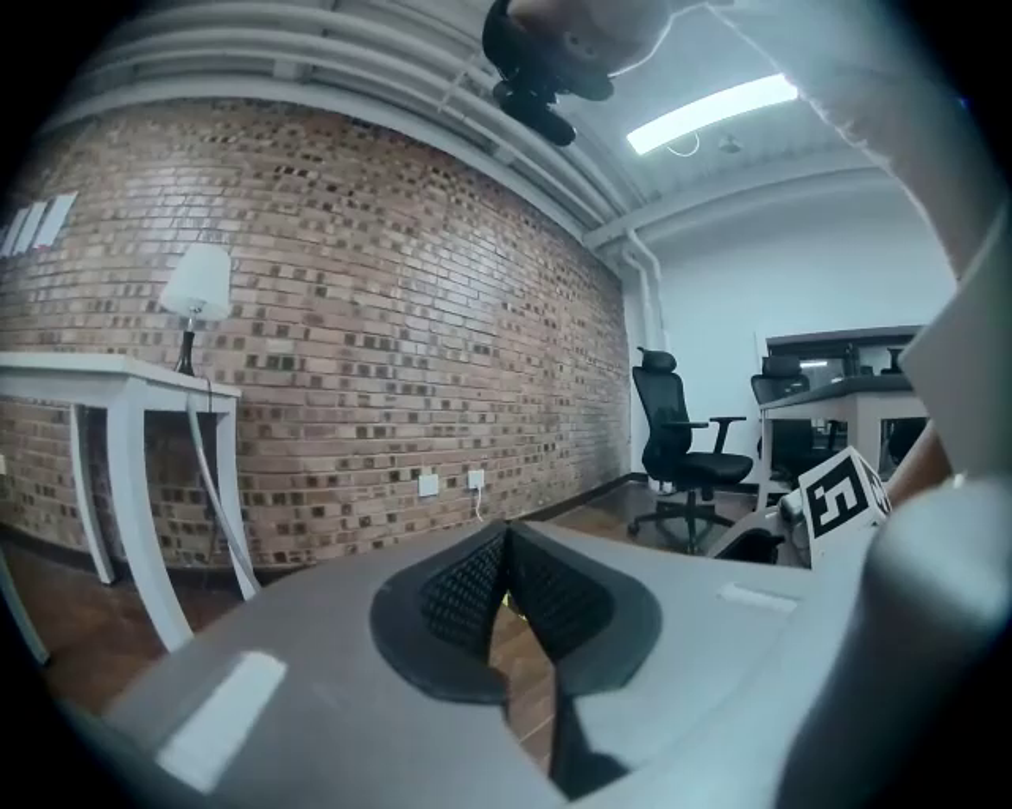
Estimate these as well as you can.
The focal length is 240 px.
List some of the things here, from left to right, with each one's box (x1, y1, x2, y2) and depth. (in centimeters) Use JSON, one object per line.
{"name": "white wall socket", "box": [417, 474, 440, 496], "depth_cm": 101.2}
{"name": "black office chair", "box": [628, 348, 753, 553], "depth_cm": 118.7}

